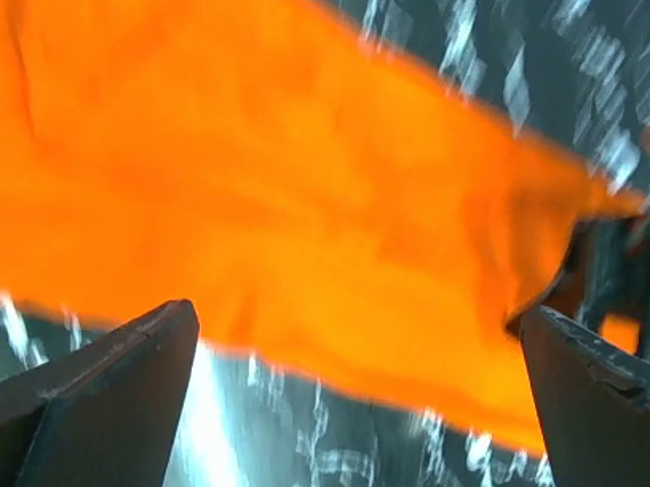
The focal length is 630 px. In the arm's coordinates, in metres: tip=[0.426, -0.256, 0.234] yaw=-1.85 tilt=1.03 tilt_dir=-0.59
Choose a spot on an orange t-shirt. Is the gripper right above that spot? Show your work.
Orange t-shirt: pixel (221, 171)
Going straight down, the gripper lands at: (181, 304)
Error right in the image ≈ 0.017 m
Error up in the image ≈ 0.072 m
Image right, in the arm's axes = (cos(yaw), sin(yaw)) = (cos(-1.85), sin(-1.85)) = (-0.276, -0.961)
Image up, in the arm's axes = (-sin(yaw), cos(yaw)) = (0.961, -0.276)
Move = error right · image right + error up · image up = 0.017 · (-0.276, -0.961) + 0.072 · (0.961, -0.276) = (0.064, -0.036) m
Goal = tip + move = (0.426, -0.256) + (0.064, -0.036) = (0.490, -0.292) m
Distance to move = √(0.064² + (-0.036)²) = 0.073 m
Lined up (within 0.02 m)? 0.073 ≥ 0.02, so no
